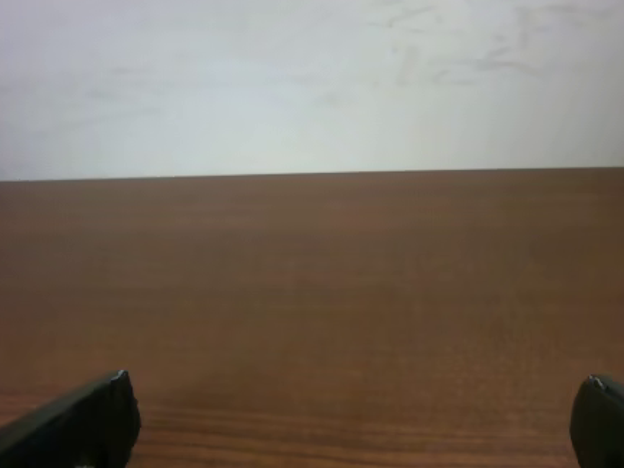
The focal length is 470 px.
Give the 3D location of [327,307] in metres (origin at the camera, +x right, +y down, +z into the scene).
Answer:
(0.014, 0.061, 0.391)

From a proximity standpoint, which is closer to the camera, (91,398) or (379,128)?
(91,398)

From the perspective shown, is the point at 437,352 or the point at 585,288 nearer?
the point at 437,352

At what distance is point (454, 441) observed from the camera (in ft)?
0.89

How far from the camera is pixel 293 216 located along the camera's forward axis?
535 mm

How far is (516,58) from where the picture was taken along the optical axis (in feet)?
1.72

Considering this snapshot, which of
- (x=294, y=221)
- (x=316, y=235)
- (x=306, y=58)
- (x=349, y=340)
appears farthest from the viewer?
(x=306, y=58)

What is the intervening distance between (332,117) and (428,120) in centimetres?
12.3

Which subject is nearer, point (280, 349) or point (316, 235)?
point (280, 349)

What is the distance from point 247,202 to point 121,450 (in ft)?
1.63

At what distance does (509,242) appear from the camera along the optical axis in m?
0.44

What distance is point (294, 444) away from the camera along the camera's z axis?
0.28m

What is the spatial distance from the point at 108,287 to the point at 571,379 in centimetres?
39.6

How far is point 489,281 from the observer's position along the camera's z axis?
1.292ft

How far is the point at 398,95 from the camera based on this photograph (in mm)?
571

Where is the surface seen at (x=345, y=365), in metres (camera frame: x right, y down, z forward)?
(0.024, 0.093, 0.334)

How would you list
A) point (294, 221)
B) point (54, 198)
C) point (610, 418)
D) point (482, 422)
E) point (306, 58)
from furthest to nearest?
point (54, 198)
point (306, 58)
point (294, 221)
point (482, 422)
point (610, 418)

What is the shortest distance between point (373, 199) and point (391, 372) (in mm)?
266

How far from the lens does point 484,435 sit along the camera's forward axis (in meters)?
0.27

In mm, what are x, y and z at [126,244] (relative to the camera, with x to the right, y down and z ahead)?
(-198, 11, 522)

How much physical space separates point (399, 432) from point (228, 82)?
18.62 inches

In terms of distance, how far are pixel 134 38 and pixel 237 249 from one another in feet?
1.02

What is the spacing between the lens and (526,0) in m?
0.49
